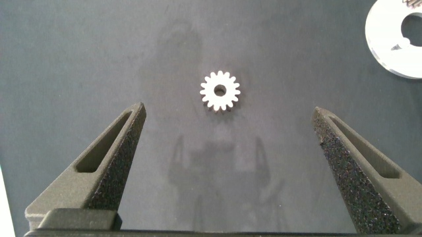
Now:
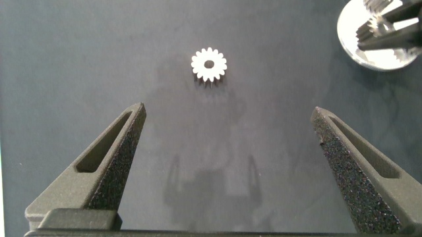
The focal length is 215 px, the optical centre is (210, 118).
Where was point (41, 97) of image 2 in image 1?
[40, 133]
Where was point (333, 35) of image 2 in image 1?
[361, 39]
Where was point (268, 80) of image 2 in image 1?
[287, 99]
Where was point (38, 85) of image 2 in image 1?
[35, 121]
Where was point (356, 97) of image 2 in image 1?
[386, 113]
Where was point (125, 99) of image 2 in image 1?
hidden
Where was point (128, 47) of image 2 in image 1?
[127, 69]
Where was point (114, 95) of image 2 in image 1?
hidden
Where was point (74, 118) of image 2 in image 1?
[77, 155]
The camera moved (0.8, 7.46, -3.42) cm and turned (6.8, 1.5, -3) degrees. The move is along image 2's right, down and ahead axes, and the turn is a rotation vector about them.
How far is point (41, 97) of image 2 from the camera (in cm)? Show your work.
Match in image 1: (40, 133)
Lens distortion: small
Without the rotation = (40, 133) rotated by (-6.8, -1.5, 3) degrees = (27, 150)
Parallax in y = 150 - 97 = 53 px
Pixels from centre = 150 - 118 = 32 px
Depth = (focal length · move down - pixels from centre · move ahead) / parallax = (215 · 7.46 - 32 · (-3.42)) / 53 = (1603.9 - (-109.44)) / 53 = 1713.34 / 53 = 32.3 cm
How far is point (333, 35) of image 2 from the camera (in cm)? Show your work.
Match in image 1: (361, 39)
Lens distortion: small
Without the rotation = (361, 39) rotated by (-6.8, -1.5, 3) degrees = (351, 75)
Parallax in y = 75 - 35 = 40 px
Pixels from centre = 75 - 118 = -43 px
Depth = (focal length · move down - pixels from centre · move ahead) / parallax = (215 · 7.46 - (-43) · (-3.42)) / 40 = (1603.9 - 147.06) / 40 = 1456.84 / 40 = 36.4 cm
